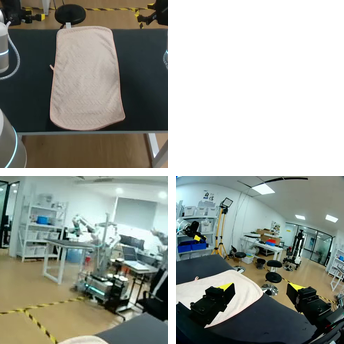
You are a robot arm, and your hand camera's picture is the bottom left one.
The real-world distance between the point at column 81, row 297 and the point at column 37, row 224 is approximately 2.3 m.
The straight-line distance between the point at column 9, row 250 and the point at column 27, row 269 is 1.2 m.
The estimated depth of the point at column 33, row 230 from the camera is 4.2 m.
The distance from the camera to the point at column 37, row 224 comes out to 4.1 m.
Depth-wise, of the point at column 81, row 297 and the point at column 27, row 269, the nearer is the point at column 81, row 297.
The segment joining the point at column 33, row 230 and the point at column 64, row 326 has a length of 2.9 m.
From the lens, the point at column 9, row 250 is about 4.4 m away.
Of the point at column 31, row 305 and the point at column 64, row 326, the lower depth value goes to the point at column 64, row 326.
